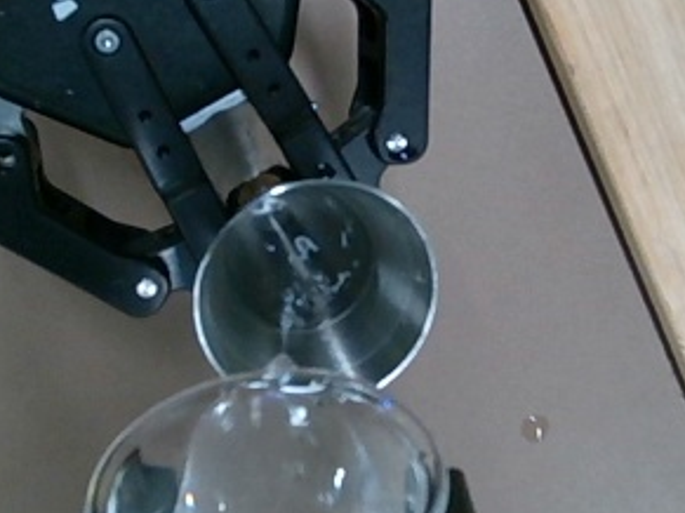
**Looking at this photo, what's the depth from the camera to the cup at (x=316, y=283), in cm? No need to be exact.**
About 18 centimetres from the camera.

